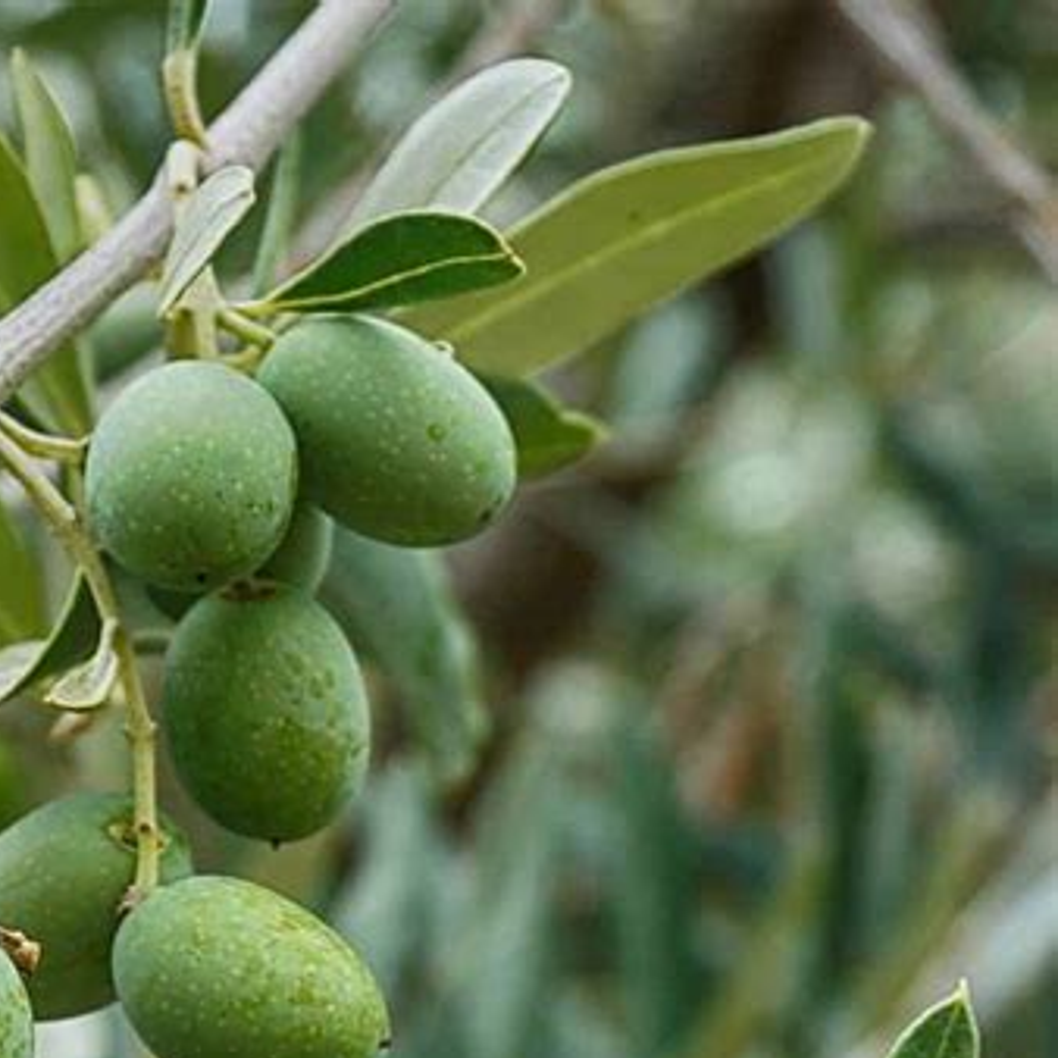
**Question:** How far should the jaws open to grab the narrow green leaf at [643, 242], in centimetres?
**Answer:** 1.3 centimeters

**Question:** Which is nearer to the camera, would you say: the narrow green leaf at [643, 242] or the olive stem at [120, 643]?
**Answer:** the olive stem

